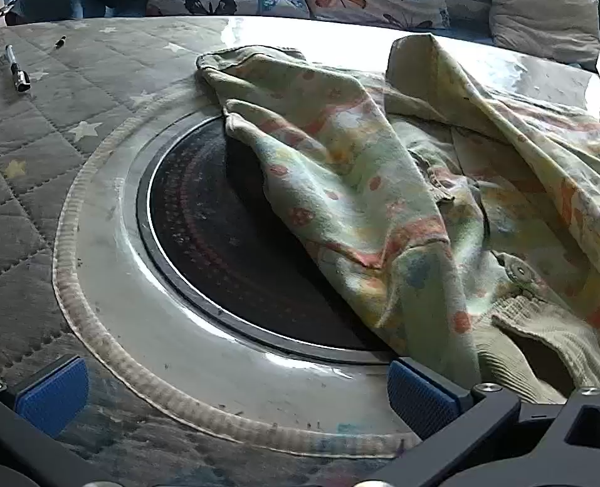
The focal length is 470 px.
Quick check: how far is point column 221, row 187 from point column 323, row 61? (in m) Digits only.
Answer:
0.23
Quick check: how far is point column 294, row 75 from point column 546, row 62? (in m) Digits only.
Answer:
0.44
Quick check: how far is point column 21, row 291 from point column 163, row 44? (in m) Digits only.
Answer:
0.33
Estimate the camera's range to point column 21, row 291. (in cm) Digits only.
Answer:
19
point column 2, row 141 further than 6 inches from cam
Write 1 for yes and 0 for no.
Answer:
1
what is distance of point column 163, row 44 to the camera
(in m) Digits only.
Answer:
0.44
